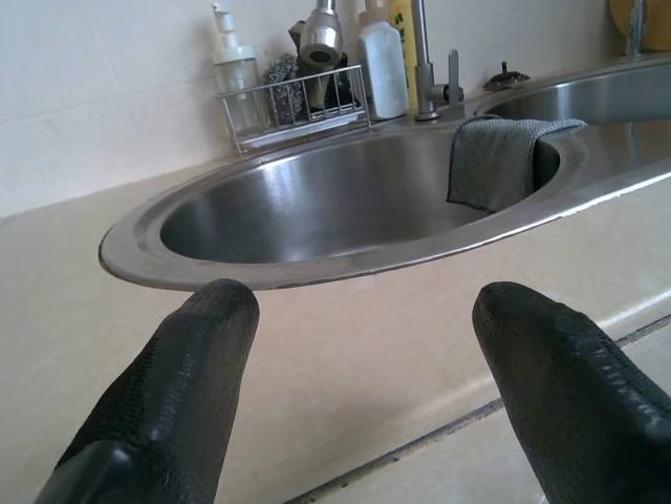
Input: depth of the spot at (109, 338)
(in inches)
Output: 7.8
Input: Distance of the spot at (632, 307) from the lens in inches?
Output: 5.6
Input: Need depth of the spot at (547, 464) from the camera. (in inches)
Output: 2.9
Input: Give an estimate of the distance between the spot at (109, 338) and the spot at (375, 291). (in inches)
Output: 4.9
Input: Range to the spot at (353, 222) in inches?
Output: 23.7
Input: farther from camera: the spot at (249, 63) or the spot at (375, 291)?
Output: spot at (249, 63)
